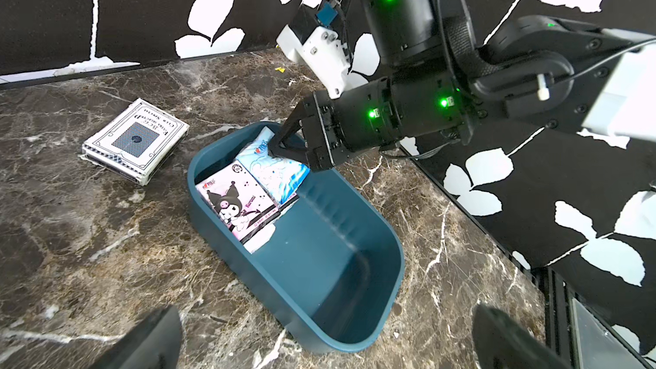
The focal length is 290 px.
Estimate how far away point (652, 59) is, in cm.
16.9
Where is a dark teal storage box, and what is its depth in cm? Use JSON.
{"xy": [323, 275], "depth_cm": 36.1}
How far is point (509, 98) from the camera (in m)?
0.19
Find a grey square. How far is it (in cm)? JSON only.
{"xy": [134, 140], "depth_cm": 32.4}
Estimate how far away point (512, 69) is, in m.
0.19
